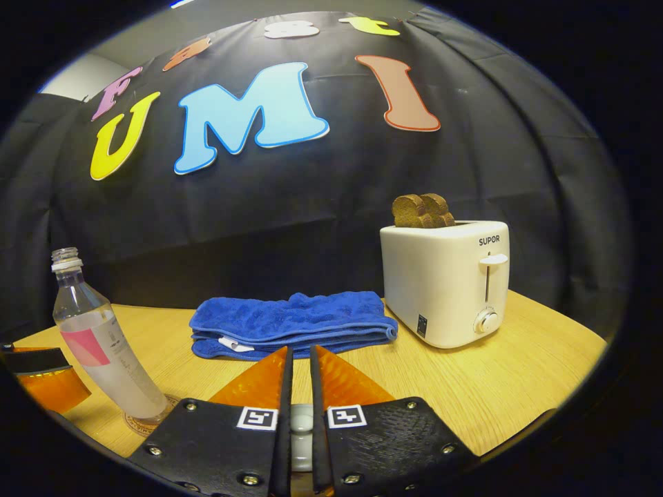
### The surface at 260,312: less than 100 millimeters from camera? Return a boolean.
False

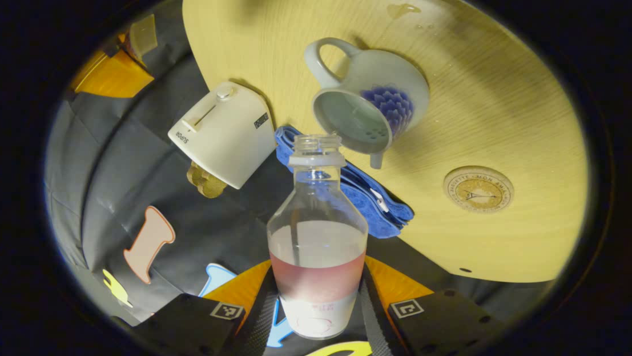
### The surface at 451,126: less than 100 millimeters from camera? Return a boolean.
False

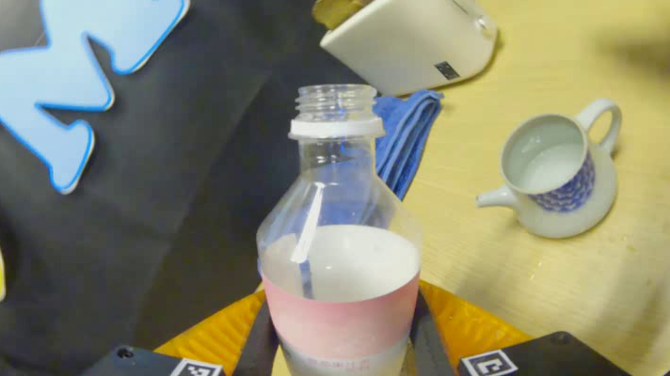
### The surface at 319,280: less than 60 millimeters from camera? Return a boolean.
False

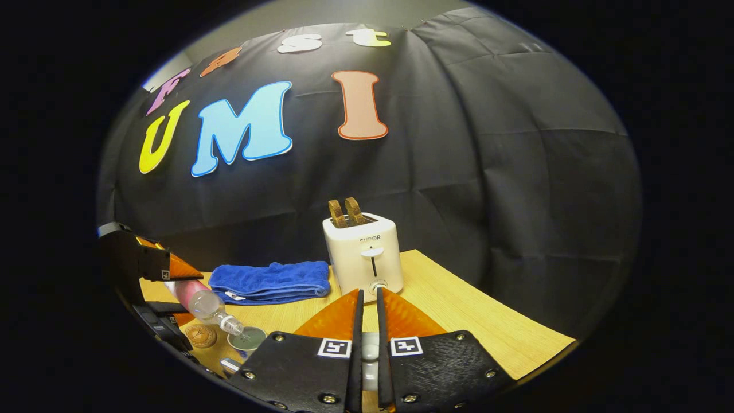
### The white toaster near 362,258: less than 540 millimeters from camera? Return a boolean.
True

